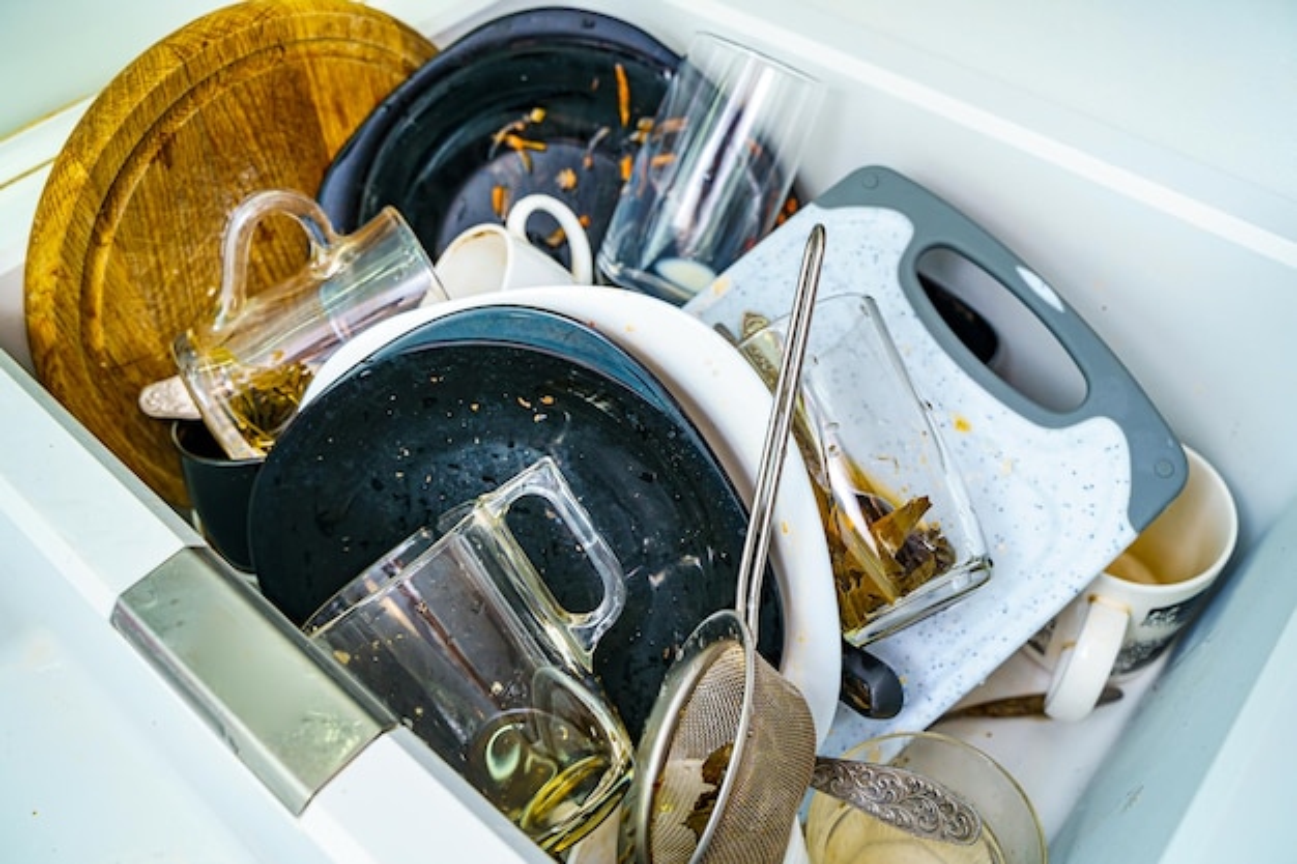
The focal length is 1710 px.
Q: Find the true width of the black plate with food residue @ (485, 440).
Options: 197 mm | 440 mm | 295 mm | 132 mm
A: 197 mm
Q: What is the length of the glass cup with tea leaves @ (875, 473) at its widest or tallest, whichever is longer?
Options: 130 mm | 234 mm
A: 130 mm
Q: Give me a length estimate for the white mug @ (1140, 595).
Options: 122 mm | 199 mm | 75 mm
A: 122 mm
